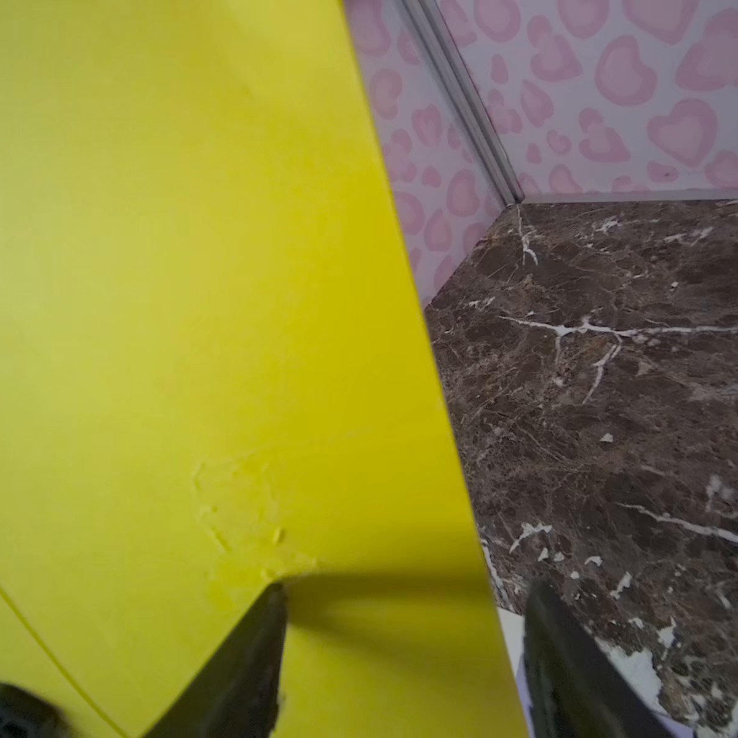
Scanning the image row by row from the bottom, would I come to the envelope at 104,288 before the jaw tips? No.
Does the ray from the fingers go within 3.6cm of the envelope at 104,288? No.
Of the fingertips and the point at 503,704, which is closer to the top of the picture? The fingertips.
